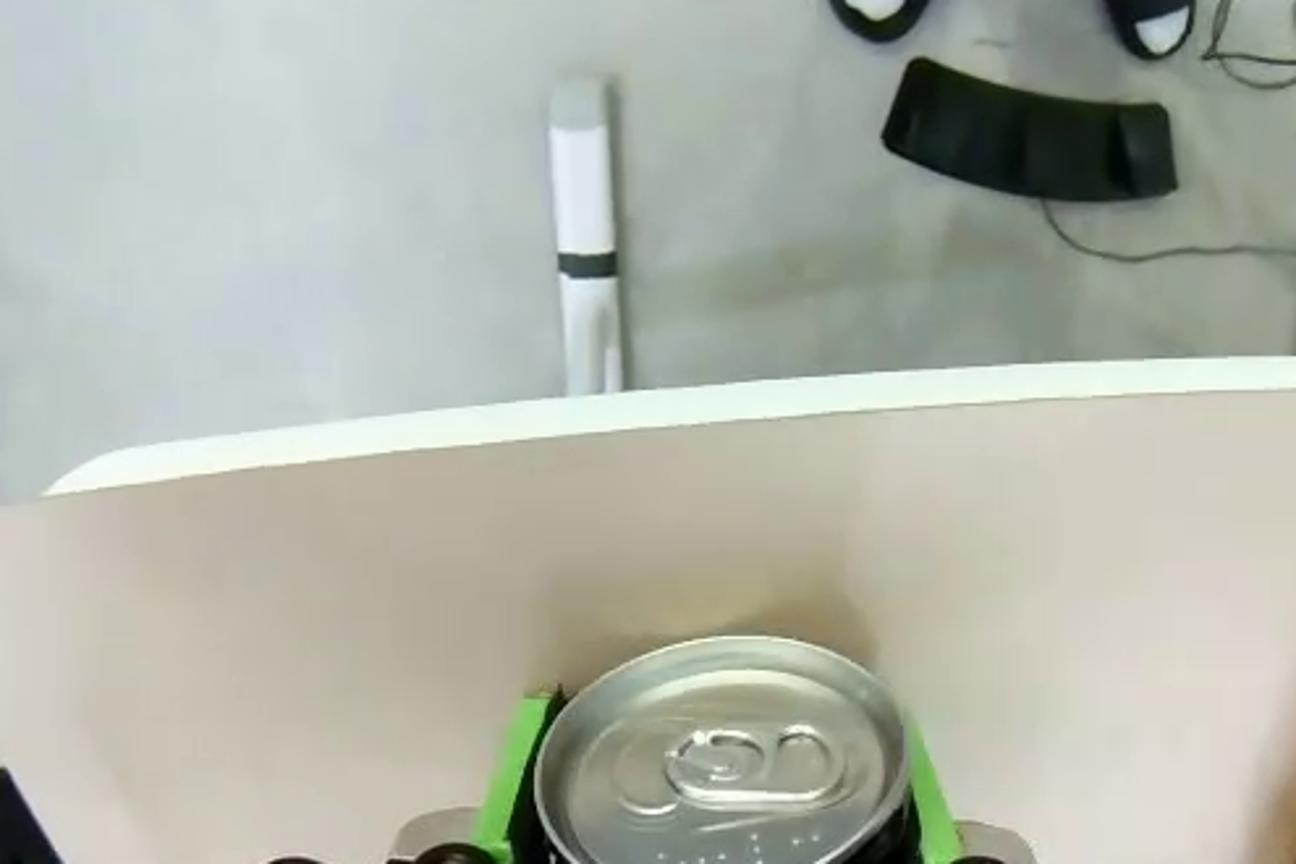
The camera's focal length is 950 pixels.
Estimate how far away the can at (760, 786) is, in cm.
13.0
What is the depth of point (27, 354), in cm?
102.7
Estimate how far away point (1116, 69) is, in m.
0.933
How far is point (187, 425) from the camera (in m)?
1.088
